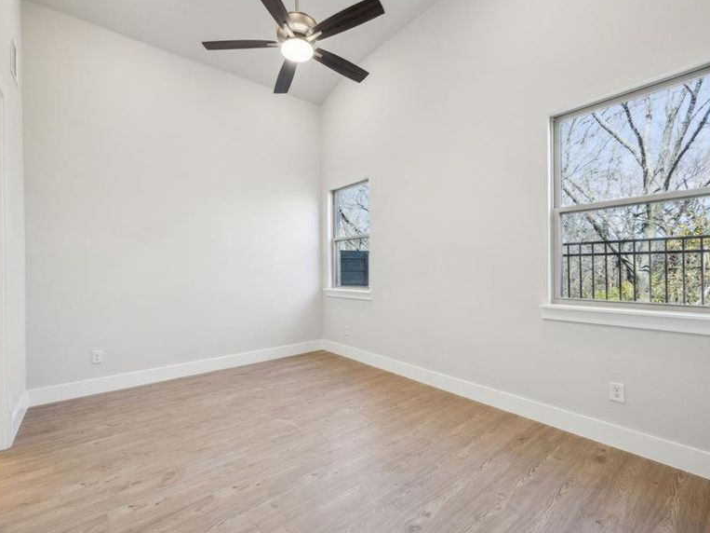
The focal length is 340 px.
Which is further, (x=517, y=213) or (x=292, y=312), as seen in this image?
(x=292, y=312)

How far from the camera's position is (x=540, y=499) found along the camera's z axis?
1.79 m

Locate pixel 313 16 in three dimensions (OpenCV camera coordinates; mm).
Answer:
(-425, -2450, 3312)

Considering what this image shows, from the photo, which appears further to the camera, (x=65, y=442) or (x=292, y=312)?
(x=292, y=312)

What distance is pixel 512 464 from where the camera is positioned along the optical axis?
2092mm

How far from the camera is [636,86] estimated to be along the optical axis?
2225 mm

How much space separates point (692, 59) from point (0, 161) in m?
4.23

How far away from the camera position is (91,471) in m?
1.91

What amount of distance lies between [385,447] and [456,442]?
19.3 inches

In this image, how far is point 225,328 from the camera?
12.8ft

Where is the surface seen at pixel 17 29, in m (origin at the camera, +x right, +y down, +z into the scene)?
(-2.72, -1.90, 2.55)

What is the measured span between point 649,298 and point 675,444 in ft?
2.79

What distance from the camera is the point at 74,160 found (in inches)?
117

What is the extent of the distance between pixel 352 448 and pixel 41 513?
1.66m

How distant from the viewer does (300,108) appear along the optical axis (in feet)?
15.2

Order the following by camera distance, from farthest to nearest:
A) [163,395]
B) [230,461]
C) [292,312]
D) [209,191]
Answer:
1. [292,312]
2. [209,191]
3. [163,395]
4. [230,461]

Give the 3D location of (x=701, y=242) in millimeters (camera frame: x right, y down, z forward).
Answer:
(1969, -136, 2084)

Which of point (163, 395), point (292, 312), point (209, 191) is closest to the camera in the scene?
point (163, 395)

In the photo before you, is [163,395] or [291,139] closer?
[163,395]

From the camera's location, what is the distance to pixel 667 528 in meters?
1.62

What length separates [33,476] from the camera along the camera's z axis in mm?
1832

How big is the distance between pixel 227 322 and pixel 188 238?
42.4 inches

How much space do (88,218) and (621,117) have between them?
4379 mm
